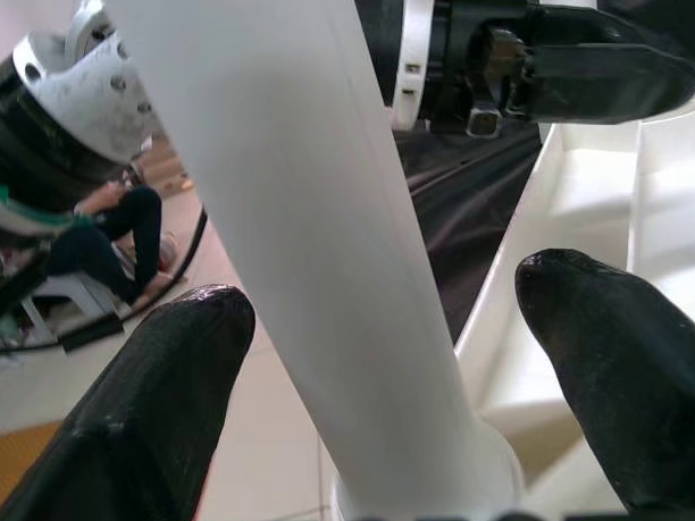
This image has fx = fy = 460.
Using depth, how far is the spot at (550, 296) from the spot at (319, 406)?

Close to 53 millimetres.

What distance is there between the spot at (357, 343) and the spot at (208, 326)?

Looks like 29 millimetres.

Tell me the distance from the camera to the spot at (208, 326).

Close to 81 millimetres.

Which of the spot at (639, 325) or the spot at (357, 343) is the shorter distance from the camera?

That's the spot at (639, 325).

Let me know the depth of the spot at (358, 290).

Maybe 89 millimetres.

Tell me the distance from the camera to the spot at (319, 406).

It's about 100 millimetres away.

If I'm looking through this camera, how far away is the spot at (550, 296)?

About 90 millimetres.

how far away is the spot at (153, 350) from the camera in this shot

I'd estimate 69 millimetres.

